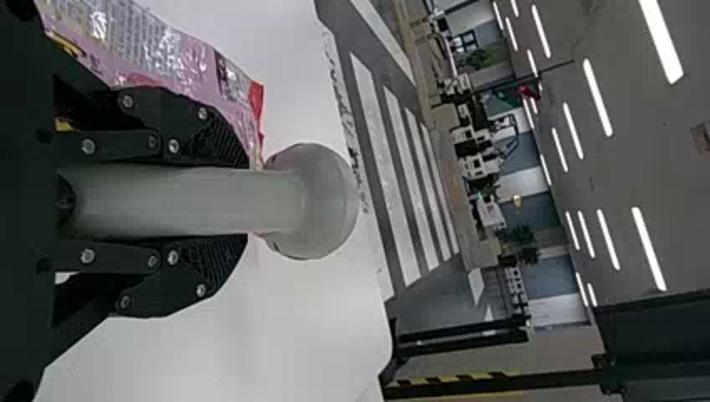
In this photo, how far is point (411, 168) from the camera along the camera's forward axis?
4522 millimetres

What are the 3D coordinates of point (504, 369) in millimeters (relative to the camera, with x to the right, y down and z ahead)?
(844, 996, 2116)

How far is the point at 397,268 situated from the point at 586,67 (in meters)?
4.89

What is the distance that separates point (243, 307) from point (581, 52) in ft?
23.08

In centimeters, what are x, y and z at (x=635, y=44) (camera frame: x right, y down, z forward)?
(303.5, -171.5, 398.2)

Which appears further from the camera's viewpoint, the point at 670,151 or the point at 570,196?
the point at 570,196

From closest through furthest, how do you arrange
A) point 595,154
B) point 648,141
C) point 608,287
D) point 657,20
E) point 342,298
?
point 342,298, point 657,20, point 648,141, point 595,154, point 608,287

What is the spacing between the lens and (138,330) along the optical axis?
243 millimetres

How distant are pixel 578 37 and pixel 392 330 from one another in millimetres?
5738

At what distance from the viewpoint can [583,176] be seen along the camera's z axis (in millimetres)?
8176

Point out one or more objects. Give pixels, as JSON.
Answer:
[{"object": "scanner", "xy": [193, 203]}]

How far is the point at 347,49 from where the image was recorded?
3.41m

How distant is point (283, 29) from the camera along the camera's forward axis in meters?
0.56

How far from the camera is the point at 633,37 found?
3971 mm

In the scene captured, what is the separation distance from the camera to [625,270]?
6.88 metres

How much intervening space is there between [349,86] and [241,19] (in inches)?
111.76

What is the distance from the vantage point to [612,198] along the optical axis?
21.386ft

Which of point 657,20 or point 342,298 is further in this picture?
point 657,20
